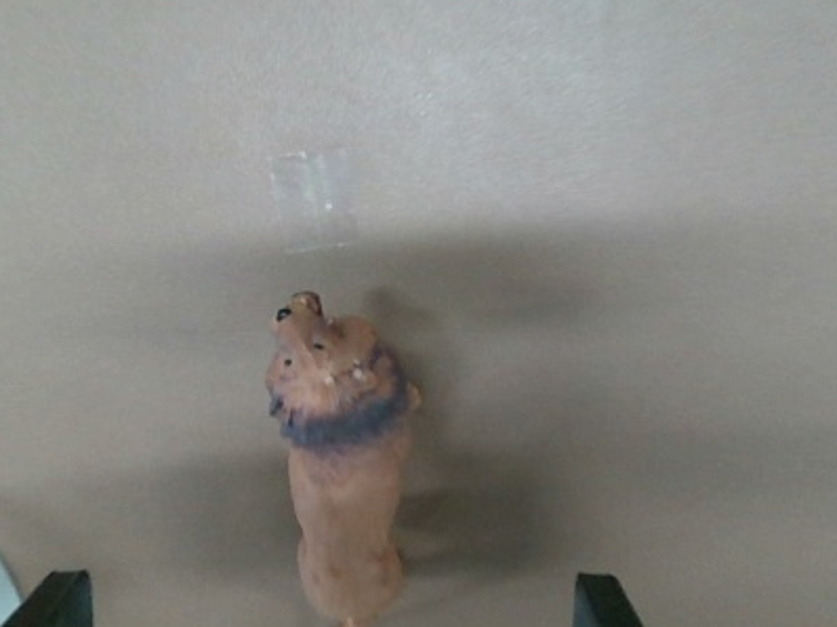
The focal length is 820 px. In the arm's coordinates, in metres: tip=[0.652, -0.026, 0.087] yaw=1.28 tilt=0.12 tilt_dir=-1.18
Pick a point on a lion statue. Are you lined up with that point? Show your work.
Lion statue: at (339, 476)
Spot straight below the gripper: (365, 492)
Offset right in the image ≈ -0.006 m
Offset up in the image ≈ 0.006 m
Image right, in the arm's axes = (cos(yaw), sin(yaw)) = (cos(1.28), sin(1.28)) = (0.287, 0.958)
Image up, in the arm's axes = (-sin(yaw), cos(yaw)) = (-0.958, 0.287)
Move = offset right * image right + offset up * image up = -0.006 * (0.287, 0.958) + 0.006 * (-0.958, 0.287) = (-0.007, -0.004) m
Goal = tip + move = (0.652, -0.026) + (-0.007, -0.004) = (0.645, -0.030) m
Length of the move = sqrt((-0.007)^2 + (-0.004)^2) = 0.008 m
Lined up (within 0.02 m)? 0.008 < 0.02, so yes
